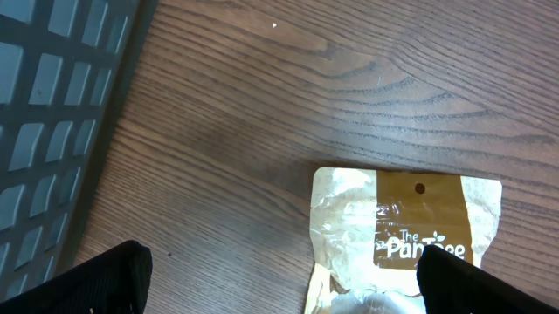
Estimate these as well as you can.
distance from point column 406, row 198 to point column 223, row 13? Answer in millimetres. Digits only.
197
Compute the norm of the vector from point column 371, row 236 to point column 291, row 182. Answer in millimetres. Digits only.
78
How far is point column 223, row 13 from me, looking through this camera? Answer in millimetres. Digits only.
226
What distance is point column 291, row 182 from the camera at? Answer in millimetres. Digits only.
237
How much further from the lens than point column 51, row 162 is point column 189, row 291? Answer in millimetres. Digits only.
87
